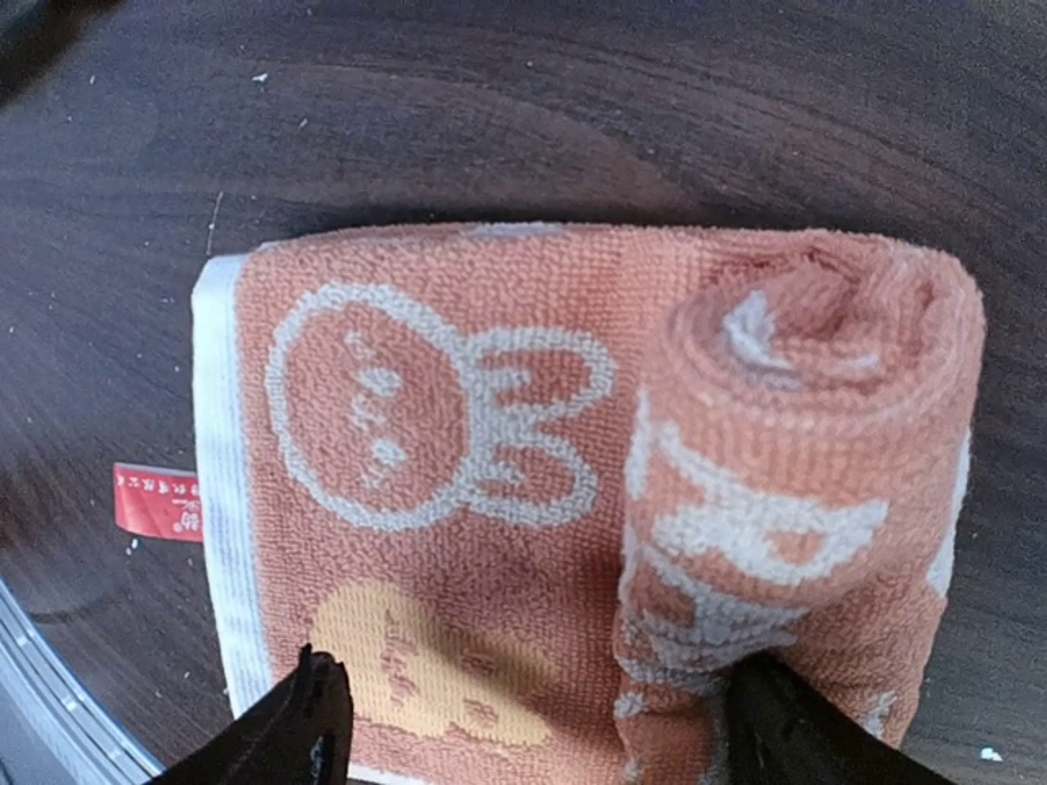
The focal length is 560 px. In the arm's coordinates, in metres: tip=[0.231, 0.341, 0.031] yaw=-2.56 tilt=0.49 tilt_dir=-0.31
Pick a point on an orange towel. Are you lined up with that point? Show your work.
Orange towel: at (475, 493)
Where the gripper would land: (546, 677)
Gap right in the image ≈ -0.014 m
Gap up in the image ≈ 0.035 m
Image right, in the arm's axes = (cos(yaw), sin(yaw)) = (cos(-2.56), sin(-2.56)) = (-0.836, -0.549)
Image up, in the arm's axes = (-sin(yaw), cos(yaw)) = (0.549, -0.836)
Move = gap right × image right + gap up × image up = -0.014 × (-0.836, -0.549) + 0.035 × (0.549, -0.836) = (0.031, -0.022) m
New position = tip + move = (0.231, 0.341) + (0.031, -0.022) = (0.262, 0.319) m
Distance to move = √(0.031² + (-0.022)²) = 0.038 m
Lined up (within 0.02 m)? 0.038 ≥ 0.02, so no
